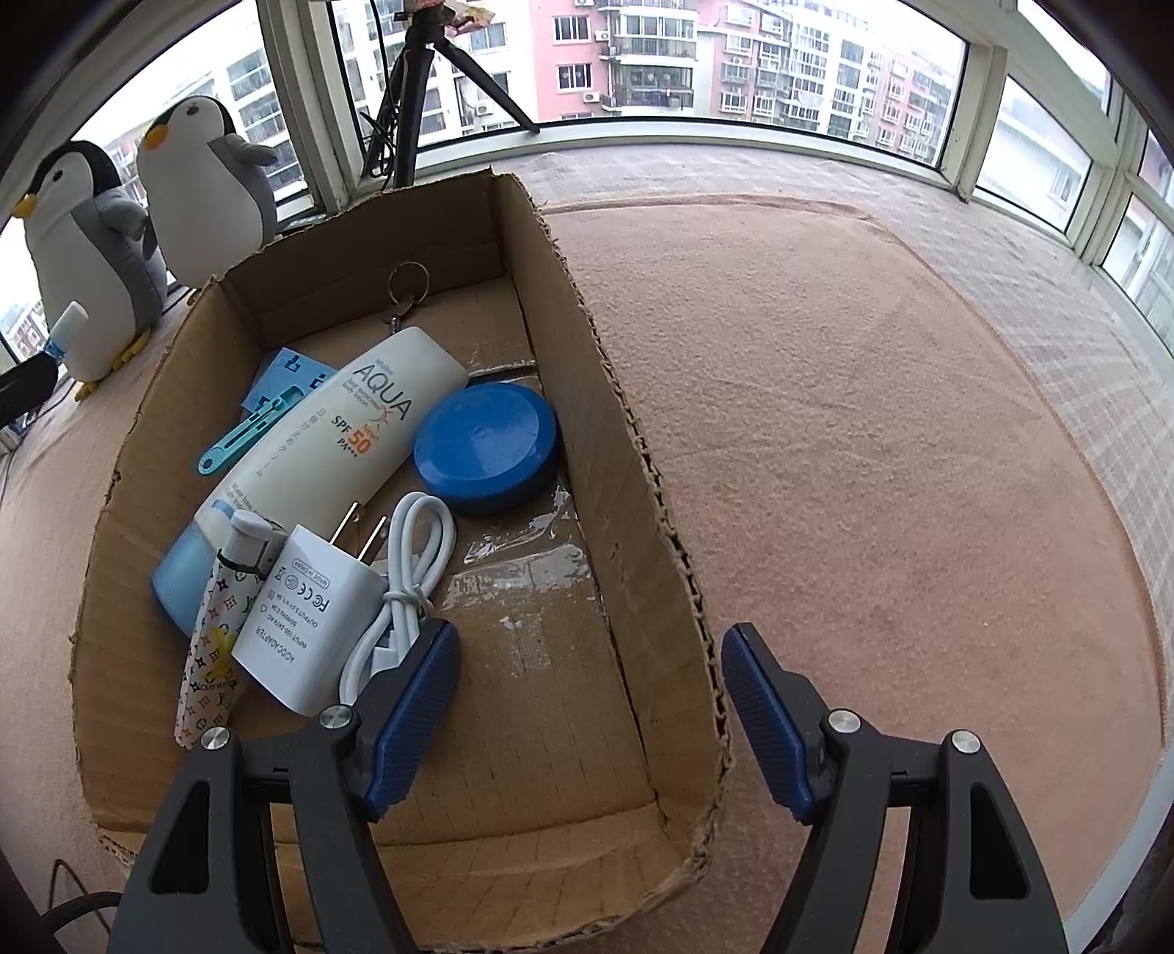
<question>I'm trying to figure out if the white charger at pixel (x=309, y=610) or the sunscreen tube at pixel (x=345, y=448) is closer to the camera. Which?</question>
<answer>The white charger.</answer>
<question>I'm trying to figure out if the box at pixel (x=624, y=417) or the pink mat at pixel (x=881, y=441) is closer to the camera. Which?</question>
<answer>The box.</answer>
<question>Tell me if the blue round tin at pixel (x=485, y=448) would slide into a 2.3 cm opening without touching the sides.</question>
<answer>no</answer>
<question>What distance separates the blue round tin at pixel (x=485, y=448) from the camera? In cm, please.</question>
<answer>The camera is 14.1 cm from the blue round tin at pixel (x=485, y=448).</answer>
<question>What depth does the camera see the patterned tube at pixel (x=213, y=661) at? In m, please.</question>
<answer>It's about 0.095 m away.</answer>
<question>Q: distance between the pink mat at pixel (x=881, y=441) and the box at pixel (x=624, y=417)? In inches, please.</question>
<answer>About 5.4 in, straight-line.</answer>
